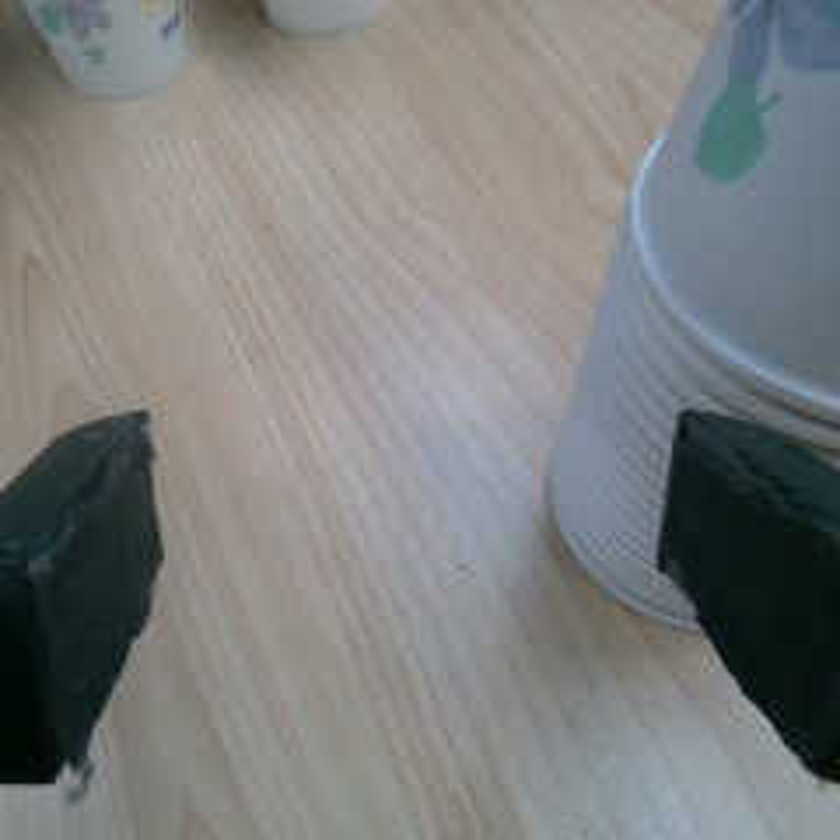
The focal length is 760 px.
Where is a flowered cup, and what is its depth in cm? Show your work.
Pixel: (117, 40)
Endpoints: (54, 49), (183, 49)
Span in the image = 183 − 54 = 129 px
True span ≈ 4.9 cm
Distance from the camera = focal length × true span / span in the image = 760 × 4.9 / 129 = 28.9 cm
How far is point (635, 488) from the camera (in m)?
0.146
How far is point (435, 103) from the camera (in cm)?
28.2
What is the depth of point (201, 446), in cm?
21.5
